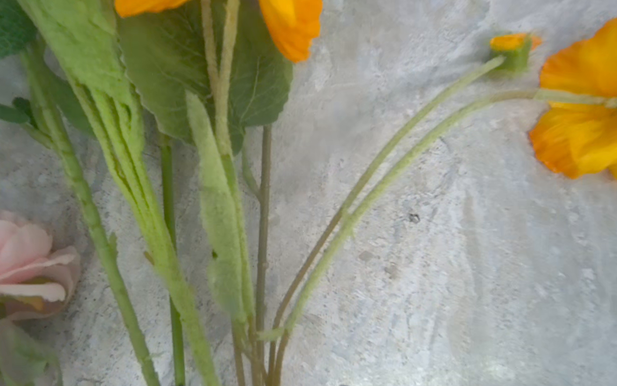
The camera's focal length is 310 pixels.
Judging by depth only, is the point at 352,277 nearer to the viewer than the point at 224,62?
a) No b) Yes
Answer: a)
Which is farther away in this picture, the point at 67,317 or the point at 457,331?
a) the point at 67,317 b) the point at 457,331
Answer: b)
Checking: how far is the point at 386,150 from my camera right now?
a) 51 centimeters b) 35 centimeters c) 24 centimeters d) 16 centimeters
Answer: d)
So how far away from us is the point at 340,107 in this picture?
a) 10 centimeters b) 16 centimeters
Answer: b)
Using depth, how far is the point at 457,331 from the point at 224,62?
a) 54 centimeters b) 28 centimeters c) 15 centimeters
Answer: c)
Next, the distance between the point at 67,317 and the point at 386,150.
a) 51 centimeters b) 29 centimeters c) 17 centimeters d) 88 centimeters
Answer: c)
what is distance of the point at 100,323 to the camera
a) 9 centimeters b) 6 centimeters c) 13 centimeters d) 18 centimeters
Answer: c)
